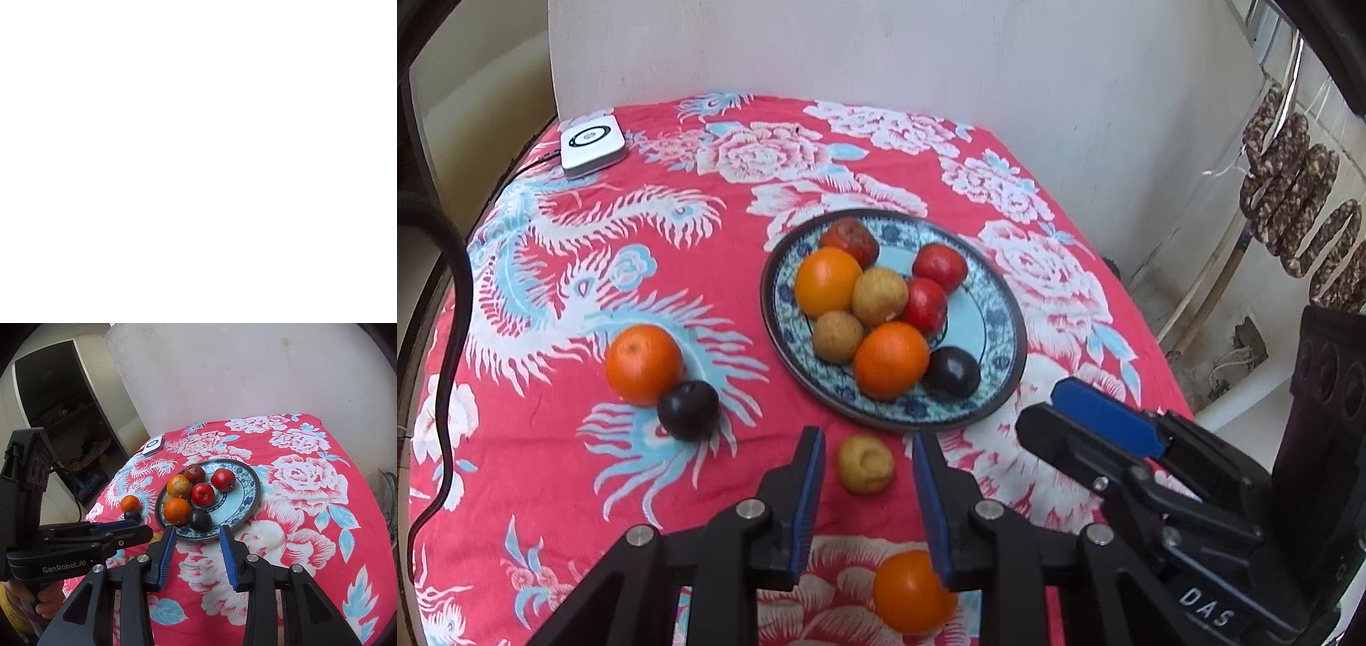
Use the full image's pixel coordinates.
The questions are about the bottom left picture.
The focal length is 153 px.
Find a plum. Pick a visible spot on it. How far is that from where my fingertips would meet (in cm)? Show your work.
Where the fingertips would meet: pixel (200, 532), depth ≈ 12.9 cm
Plum: pixel (200, 520), depth ≈ 16.1 cm
Forward = object depth - fingertip depth = 16.1 - 12.9 = 3.2 cm
Right of the fingertips ≈ 0.0 cm
Down from the fingertips ≈ -0.4 cm
Straight-line distance = sqrt(forward^2 + right^2 + down^2) = sqrt(3.2^2 + 0.0^2 + (-0.4)^2) = 3.2 cm
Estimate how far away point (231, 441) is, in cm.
32.3
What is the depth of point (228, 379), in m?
0.332
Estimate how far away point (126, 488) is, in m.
0.322
